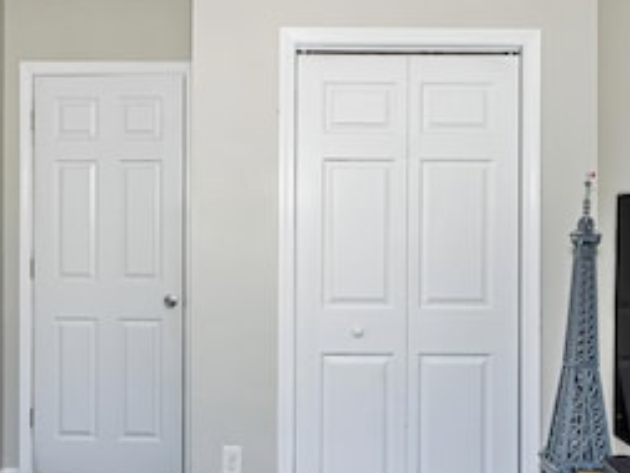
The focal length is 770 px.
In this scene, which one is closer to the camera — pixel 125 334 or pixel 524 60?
pixel 524 60

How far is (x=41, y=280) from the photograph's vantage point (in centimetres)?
383

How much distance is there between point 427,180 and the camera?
3134mm

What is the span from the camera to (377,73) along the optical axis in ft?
10.2

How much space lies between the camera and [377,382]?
3.21m

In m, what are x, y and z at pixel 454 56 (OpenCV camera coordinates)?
(0.56, -0.74, 3.11)

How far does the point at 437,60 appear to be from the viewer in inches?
122

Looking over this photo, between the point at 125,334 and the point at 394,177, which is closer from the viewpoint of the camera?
the point at 394,177

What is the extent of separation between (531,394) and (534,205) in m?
0.75

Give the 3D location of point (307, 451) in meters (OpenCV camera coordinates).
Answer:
(-0.04, 0.87, 3.21)

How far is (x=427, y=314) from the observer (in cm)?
318

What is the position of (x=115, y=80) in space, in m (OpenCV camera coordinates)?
(-0.99, -0.78, 3.75)

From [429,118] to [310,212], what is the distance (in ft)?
2.02

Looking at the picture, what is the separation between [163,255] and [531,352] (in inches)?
70.2

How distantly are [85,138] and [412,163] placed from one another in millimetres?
1671

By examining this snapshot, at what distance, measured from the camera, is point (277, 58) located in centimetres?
303

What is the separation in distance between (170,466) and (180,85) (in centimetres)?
189

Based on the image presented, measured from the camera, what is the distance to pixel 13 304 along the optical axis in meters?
3.80

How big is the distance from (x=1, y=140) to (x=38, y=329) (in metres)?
0.96

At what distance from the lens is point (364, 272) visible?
10.4 feet
